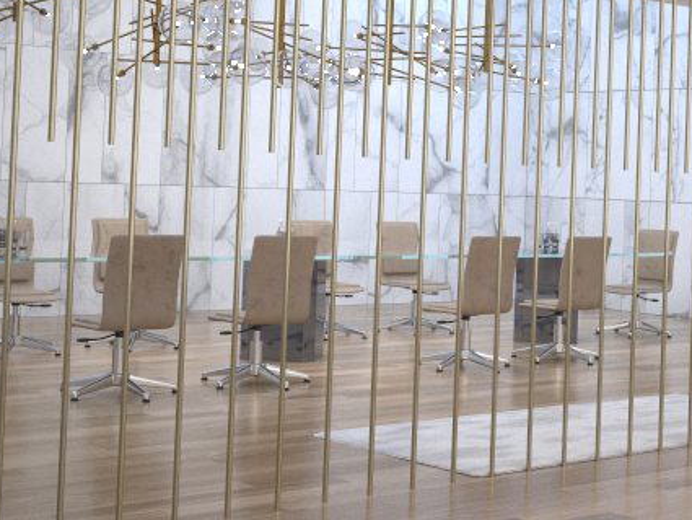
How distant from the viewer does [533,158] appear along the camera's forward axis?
17372mm

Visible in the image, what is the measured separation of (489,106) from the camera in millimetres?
6679

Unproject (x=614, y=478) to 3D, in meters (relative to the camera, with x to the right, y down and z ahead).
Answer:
(1.27, 1.03, 6.85)

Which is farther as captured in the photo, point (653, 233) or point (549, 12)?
point (549, 12)

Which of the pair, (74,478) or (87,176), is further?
(87,176)

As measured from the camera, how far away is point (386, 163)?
1616 centimetres

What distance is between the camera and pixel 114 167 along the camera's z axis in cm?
1418

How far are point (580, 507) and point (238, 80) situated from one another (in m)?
5.02

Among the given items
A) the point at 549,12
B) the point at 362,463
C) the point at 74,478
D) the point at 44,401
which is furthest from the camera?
the point at 549,12

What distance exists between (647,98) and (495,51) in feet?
6.80

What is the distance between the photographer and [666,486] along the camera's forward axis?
6.68 meters

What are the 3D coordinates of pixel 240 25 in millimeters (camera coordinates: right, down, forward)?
(-754, -1675, 10346)

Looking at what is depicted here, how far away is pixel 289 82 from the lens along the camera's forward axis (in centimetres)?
1035

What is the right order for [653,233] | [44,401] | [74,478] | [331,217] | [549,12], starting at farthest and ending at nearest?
[549,12] → [331,217] → [653,233] → [44,401] → [74,478]

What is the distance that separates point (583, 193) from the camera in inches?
657

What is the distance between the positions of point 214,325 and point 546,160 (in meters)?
5.45

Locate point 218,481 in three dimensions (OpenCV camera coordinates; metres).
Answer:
(-0.56, 0.98, 6.65)

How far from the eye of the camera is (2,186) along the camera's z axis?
13537 mm

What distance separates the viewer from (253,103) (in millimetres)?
15063

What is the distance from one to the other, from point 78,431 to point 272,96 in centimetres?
269

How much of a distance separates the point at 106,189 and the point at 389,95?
359 cm

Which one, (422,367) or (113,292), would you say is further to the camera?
(422,367)

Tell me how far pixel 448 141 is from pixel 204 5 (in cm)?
477
